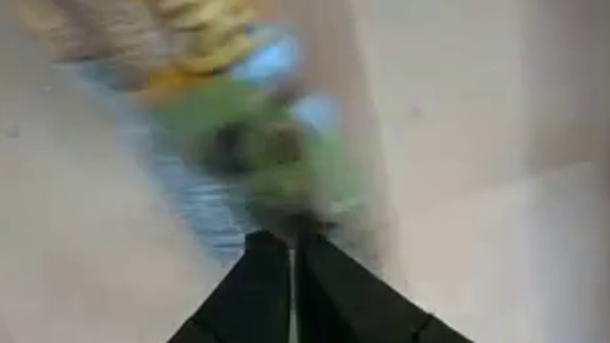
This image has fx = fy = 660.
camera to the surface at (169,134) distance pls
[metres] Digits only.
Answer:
0.102
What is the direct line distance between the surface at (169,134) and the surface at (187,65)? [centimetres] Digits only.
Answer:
1.3
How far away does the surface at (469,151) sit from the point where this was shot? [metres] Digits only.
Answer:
0.138
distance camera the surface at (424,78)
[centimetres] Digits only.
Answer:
12.7
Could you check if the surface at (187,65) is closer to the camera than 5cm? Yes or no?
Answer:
no
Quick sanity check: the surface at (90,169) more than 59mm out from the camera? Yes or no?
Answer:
yes
